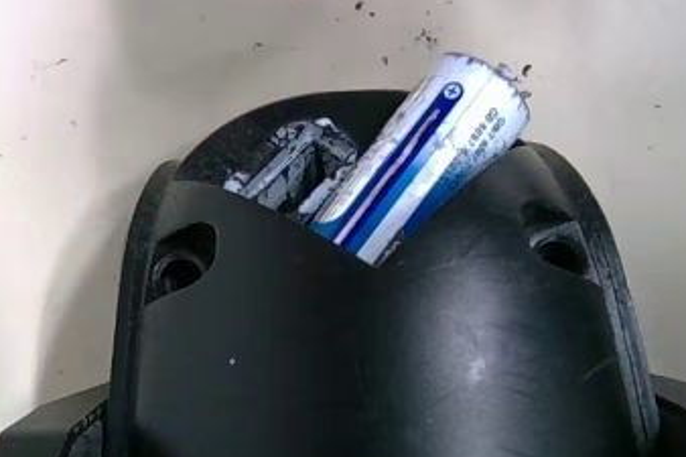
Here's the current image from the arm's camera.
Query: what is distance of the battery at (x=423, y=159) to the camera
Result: Roughly 3.5 inches from the viewpoint.
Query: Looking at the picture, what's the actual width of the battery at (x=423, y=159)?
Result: About 0.4 inches.
